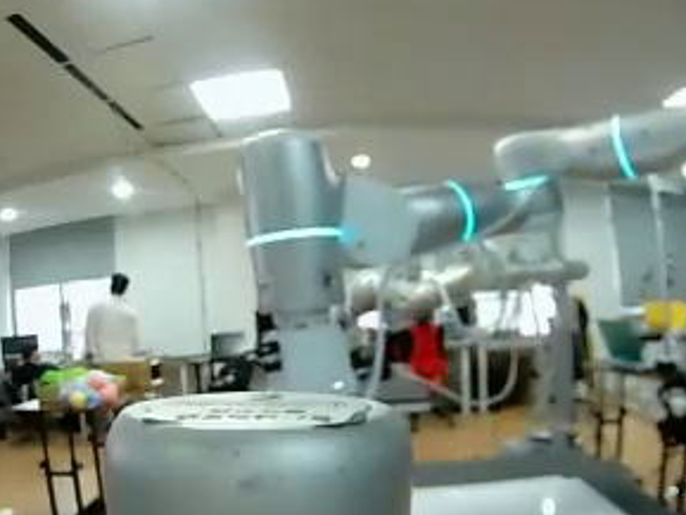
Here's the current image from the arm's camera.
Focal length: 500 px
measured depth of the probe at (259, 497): 0.061 meters
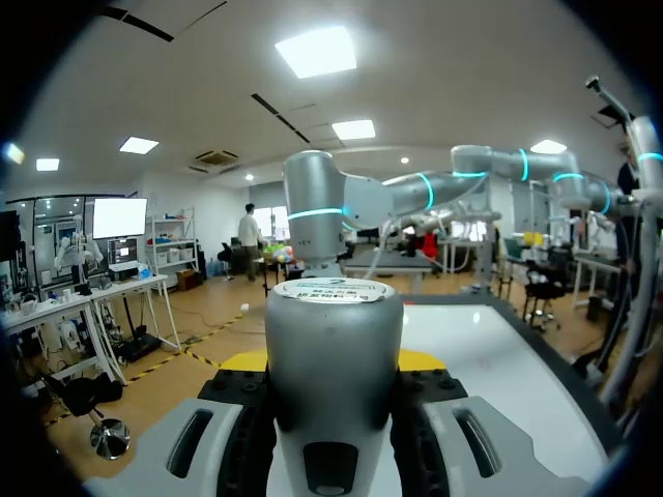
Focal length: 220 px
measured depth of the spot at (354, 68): 1.550 meters
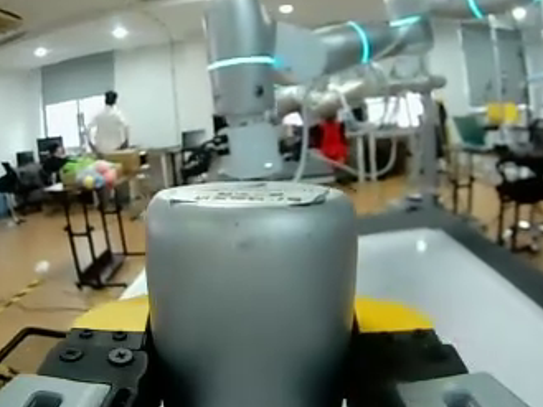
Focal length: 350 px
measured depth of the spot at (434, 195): 2.217 meters
